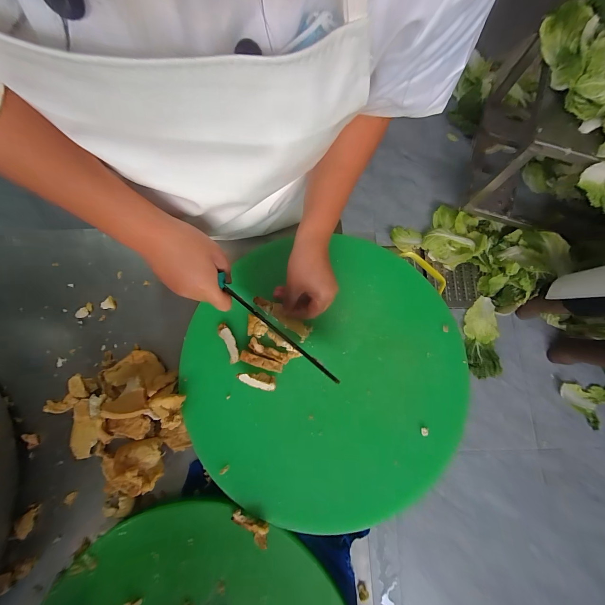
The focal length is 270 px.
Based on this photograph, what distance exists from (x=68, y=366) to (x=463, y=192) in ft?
5.468

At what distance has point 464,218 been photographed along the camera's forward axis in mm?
1380

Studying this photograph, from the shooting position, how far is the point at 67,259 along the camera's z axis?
0.470m

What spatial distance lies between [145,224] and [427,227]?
1415 mm

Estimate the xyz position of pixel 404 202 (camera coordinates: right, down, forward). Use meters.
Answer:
(0.545, -0.532, 1.463)

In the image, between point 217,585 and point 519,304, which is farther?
point 519,304

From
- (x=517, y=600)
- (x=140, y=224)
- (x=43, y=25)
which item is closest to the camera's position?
(x=43, y=25)

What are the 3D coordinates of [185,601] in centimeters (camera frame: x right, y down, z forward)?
(-14.0, 35.9, 32.9)

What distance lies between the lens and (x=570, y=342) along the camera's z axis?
4.012 ft

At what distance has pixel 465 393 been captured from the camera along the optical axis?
0.389 meters

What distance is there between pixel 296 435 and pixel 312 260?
23.6cm

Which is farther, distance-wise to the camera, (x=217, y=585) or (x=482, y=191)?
(x=482, y=191)

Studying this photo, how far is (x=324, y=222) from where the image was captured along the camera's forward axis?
1.169ft

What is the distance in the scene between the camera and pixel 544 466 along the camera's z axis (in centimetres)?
108.5

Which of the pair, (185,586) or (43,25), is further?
(185,586)

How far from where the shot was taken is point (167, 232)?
28.9cm

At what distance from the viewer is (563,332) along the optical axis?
127.2 centimetres

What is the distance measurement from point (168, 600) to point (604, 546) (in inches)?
57.17

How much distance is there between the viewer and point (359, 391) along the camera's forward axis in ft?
1.280

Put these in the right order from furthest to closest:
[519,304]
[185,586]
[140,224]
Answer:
[519,304] → [185,586] → [140,224]

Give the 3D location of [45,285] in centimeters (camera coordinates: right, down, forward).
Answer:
(-42.7, -2.9, 45.5)

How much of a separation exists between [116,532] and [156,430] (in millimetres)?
122

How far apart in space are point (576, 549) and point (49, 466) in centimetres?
158.1
